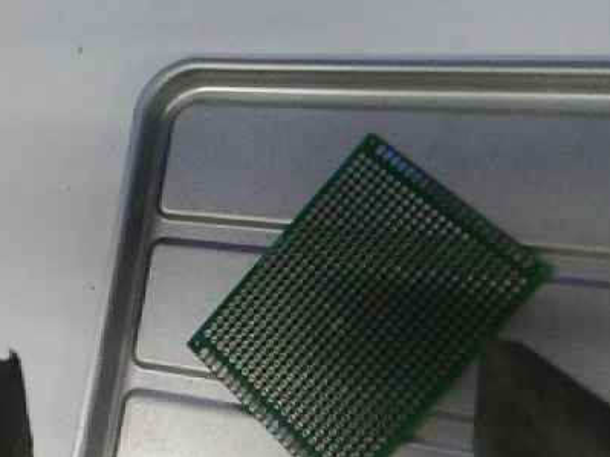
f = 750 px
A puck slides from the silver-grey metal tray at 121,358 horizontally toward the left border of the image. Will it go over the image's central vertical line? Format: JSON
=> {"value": "no"}
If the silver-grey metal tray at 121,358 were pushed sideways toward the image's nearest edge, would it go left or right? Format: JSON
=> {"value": "left"}
